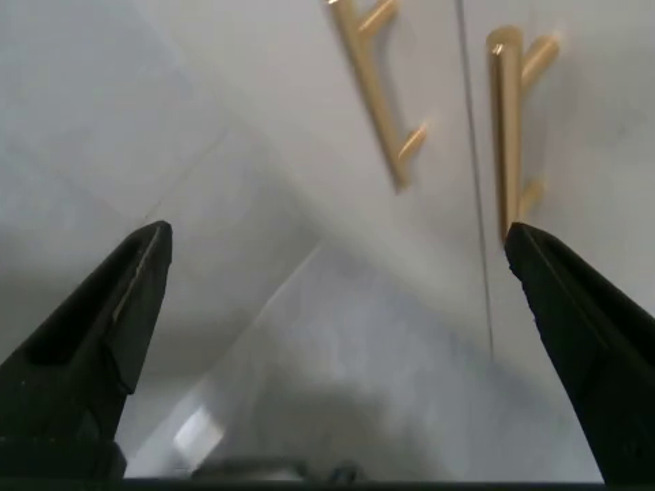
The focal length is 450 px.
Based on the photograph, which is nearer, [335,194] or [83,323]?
[83,323]

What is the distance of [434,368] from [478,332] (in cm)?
18.0

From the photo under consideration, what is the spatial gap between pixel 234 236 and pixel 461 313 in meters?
0.414

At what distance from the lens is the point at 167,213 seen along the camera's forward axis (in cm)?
68.4

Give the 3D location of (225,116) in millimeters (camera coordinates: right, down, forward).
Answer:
(-150, -191, 653)

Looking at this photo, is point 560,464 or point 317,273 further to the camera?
point 317,273

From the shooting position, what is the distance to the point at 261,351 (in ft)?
3.045

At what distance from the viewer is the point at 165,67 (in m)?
0.562

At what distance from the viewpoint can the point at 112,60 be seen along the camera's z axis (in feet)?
1.693

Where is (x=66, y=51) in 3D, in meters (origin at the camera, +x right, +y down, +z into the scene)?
(-0.288, -0.214, 0.477)

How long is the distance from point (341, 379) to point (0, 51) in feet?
2.310

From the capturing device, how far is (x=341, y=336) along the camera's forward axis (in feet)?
2.890

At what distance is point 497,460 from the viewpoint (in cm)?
70.0

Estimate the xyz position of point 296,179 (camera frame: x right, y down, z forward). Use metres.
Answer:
(-0.046, -0.099, 0.669)

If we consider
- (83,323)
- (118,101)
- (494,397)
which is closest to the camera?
(83,323)

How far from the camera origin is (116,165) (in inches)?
22.97

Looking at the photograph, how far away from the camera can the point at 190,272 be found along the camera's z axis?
778 millimetres

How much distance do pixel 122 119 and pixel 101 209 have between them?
130 mm

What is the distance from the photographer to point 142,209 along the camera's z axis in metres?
0.646

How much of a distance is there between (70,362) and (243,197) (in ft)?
2.327

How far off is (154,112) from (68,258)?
239 millimetres

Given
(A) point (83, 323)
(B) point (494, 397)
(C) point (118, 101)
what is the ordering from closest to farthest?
(A) point (83, 323) → (C) point (118, 101) → (B) point (494, 397)

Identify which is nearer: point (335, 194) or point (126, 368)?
point (126, 368)
